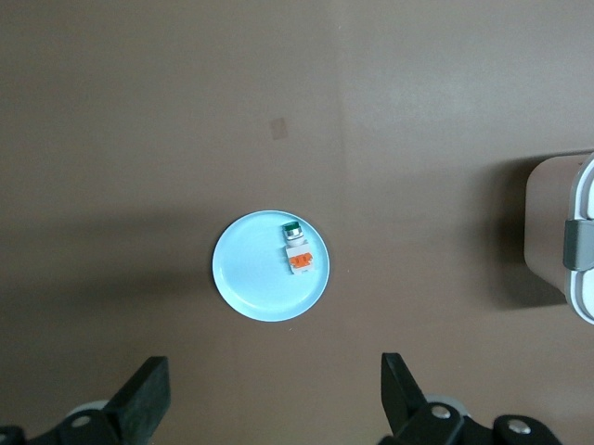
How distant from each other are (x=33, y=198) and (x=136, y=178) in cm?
16.4

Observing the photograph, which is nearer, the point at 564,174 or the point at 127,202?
the point at 564,174

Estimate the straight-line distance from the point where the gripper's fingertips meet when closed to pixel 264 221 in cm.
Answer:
40.8

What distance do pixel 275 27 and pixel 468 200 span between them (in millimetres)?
396

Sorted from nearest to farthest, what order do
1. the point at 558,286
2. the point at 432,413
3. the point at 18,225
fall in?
the point at 432,413, the point at 558,286, the point at 18,225

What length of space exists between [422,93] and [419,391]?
0.512m

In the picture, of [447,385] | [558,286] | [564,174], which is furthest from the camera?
[447,385]

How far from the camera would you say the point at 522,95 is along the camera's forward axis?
0.543 m

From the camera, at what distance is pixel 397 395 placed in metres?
0.122

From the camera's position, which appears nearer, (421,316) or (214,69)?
(214,69)

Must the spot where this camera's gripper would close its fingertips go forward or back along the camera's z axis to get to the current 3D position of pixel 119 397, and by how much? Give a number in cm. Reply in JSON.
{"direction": "back", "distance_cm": 4.8}

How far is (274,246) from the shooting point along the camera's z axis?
1.883 feet

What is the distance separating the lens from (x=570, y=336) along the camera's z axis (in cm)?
62.9

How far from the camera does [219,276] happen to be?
1.882 ft

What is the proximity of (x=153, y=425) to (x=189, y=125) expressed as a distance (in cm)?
47.3

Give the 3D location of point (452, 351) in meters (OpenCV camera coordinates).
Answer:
(0.268, 0.220, 0.628)

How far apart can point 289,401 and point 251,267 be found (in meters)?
0.260

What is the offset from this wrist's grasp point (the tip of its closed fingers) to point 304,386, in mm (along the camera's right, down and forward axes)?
(19, 219, 467)

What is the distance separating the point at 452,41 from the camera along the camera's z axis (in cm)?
52.4

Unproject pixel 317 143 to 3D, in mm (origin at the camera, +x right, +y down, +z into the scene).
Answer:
(27, -127, 547)

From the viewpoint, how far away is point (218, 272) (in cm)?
57.2

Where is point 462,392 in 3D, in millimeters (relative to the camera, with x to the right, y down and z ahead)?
(294, 301, 645)

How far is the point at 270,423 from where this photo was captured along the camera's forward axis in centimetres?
64.4

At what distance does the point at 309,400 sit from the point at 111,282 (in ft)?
1.292

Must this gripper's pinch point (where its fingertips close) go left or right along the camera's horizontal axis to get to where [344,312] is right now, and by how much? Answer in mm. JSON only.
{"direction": "right", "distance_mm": 86}

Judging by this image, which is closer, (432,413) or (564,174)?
(432,413)

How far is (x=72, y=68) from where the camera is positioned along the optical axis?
0.514 metres
